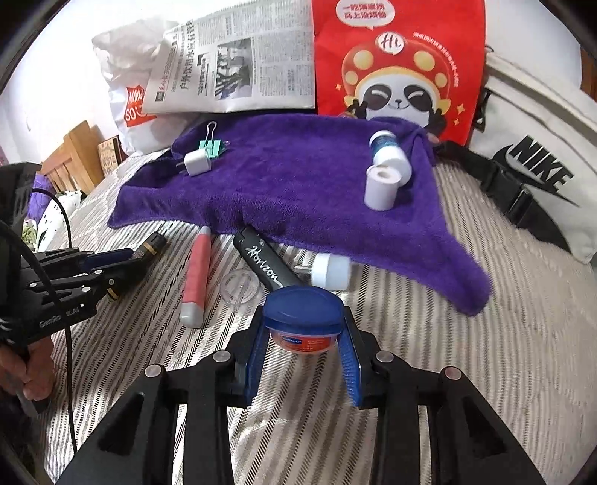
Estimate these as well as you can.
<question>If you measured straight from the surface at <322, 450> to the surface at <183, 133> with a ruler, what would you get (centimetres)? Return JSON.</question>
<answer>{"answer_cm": 48.5}</answer>
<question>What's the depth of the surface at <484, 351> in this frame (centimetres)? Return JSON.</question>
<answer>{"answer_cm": 10.4}</answer>
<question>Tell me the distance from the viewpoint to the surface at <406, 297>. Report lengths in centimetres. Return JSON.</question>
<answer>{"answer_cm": 14.0}</answer>
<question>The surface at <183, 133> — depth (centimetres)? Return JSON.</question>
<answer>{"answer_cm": 37.1}</answer>
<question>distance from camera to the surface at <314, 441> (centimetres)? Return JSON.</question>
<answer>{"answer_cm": 8.7}</answer>
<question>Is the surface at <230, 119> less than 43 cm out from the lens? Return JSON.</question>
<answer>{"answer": true}</answer>
